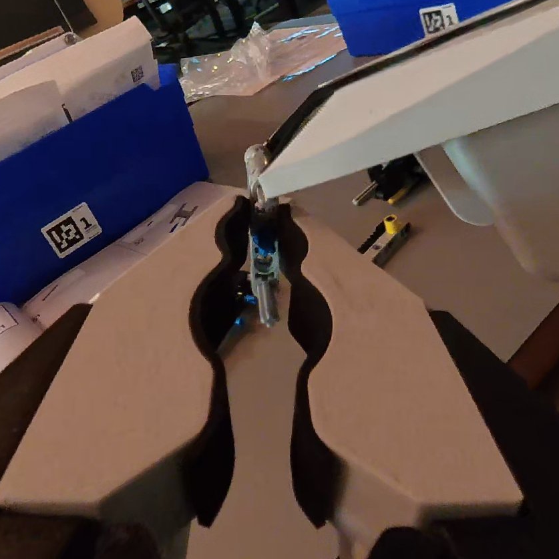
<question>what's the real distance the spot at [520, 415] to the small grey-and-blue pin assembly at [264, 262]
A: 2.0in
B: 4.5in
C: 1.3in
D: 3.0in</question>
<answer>D: 3.0in</answer>
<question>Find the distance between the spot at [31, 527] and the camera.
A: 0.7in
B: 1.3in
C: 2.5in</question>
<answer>C: 2.5in</answer>
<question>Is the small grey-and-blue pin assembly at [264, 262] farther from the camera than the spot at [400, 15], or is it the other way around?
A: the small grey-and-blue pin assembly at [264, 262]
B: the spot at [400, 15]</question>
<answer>B: the spot at [400, 15]</answer>
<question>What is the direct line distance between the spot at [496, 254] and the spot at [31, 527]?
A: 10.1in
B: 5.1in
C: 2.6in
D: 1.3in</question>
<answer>A: 10.1in</answer>
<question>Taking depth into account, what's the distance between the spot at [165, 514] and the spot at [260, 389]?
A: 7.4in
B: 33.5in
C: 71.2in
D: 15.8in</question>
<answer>A: 7.4in</answer>
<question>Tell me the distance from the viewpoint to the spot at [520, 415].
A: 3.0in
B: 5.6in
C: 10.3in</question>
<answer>A: 3.0in</answer>
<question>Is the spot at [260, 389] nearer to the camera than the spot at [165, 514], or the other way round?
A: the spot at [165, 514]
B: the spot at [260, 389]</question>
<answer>A: the spot at [165, 514]</answer>
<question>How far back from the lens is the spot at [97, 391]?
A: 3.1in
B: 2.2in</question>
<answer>A: 3.1in</answer>
